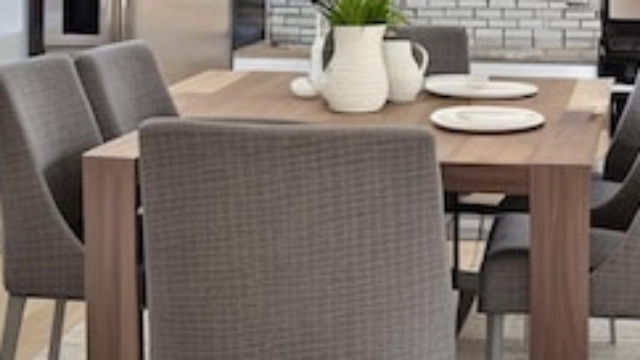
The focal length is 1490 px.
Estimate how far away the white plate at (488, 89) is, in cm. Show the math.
Opposite edges: (424, 88), (538, 88)
Physical size ≈ 33.1 cm
Size in the image = 538 - 424 = 114 px
Depth = focal length · physical size / size in the image = 1490 · 33.1 / 114 = 432.6 cm
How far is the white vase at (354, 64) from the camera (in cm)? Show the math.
Opposite edges: (354, 25), (354, 114)
Physical size ≈ 23.1 cm
Size in the image = 114 - 25 = 89 px
Depth = focal length · physical size / size in the image = 1490 · 23.1 / 89 = 386.7 cm
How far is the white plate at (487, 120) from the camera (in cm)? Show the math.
Opposite edges: (430, 120), (545, 120)
Physical size ≈ 28.5 cm
Size in the image = 545 - 430 = 115 px
Depth = focal length · physical size / size in the image = 1490 · 28.5 / 115 = 369.3 cm
